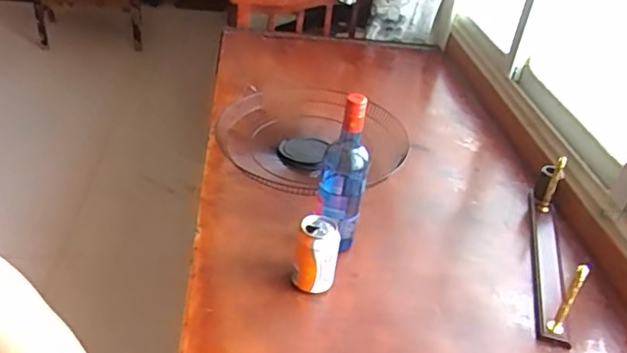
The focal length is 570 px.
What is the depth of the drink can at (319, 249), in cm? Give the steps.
Opposite edges: (323, 216), (309, 293)
Physical size ≈ 12.2 cm
Apparent size = √((323 - 309)² + (293 - 216)²) = 78 px
Distance = focal length × physical size / apparent size = 570 × 12.2 / 78 = 89.2 cm
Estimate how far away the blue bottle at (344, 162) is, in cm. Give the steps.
Opposite edges: (367, 99), (339, 251)
Physical size ≈ 25.5 cm
Apparent size = √((367 - 339)² + (251 - 99)²) = 155 px
Distance = focal length × physical size / apparent size = 570 × 25.5 / 155 = 93.8 cm
